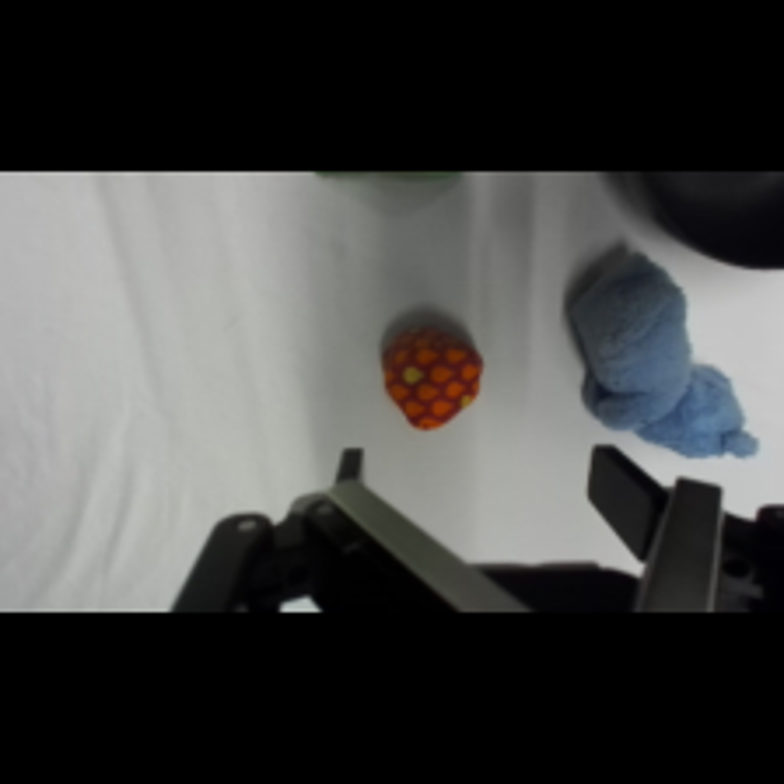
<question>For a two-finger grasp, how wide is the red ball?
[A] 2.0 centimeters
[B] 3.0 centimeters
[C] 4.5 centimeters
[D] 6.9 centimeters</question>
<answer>D</answer>
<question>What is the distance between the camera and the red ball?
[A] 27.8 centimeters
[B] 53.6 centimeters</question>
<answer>A</answer>
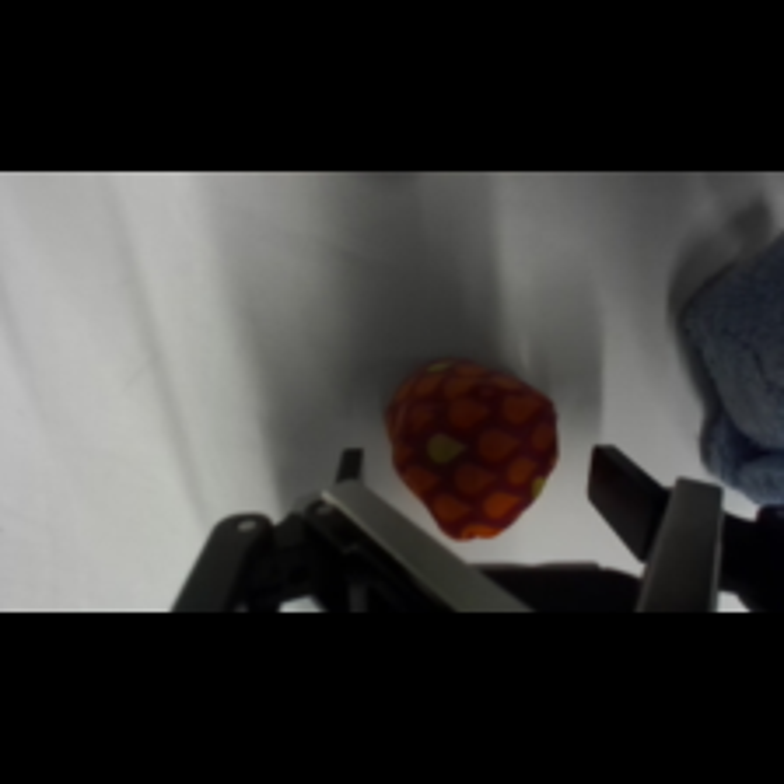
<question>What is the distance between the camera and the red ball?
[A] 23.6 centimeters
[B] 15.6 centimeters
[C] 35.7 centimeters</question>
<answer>B</answer>
